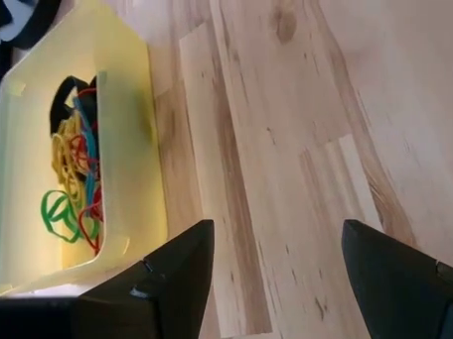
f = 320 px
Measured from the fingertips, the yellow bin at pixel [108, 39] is 0.27 meters away.
